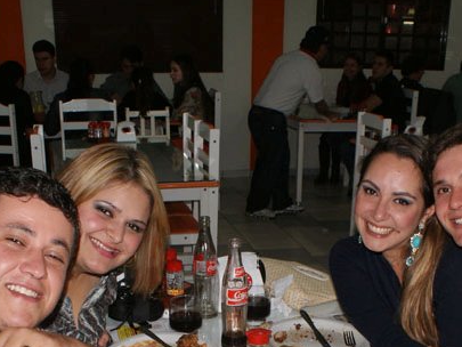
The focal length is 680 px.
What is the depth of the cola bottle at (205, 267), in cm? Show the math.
Edge pixels: (203, 216), (208, 318)
Physical size ≈ 23.9 cm
Size in pixels = √((208 − 203)² + (318 − 216)²) = 102 px
Distance from the camera = focal length × physical size / size in pixels = 680 × 23.9 / 102 = 159.3 cm
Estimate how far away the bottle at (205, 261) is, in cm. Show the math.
Edge pixels: (206, 216), (206, 318)
Physical size ≈ 23.9 cm
Size in pixels = 318 − 216 = 102 px
Distance from the camera = focal length × physical size / size in pixels = 680 × 23.9 / 102 = 159.3 cm
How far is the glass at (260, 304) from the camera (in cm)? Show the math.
Edge pixels: (258, 285), (258, 323)
Physical size ≈ 8.9 cm
Size in pixels = 323 − 285 = 38 px
Distance from the camera = focal length × physical size / size in pixels = 680 × 8.9 / 38 = 159.3 cm
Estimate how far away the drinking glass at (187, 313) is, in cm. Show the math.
Edge pixels: (186, 294), (186, 333)
Physical size ≈ 9.2 cm
Size in pixels = 333 − 294 = 39 px
Distance from the camera = focal length × physical size / size in pixels = 680 × 9.2 / 39 = 160.4 cm
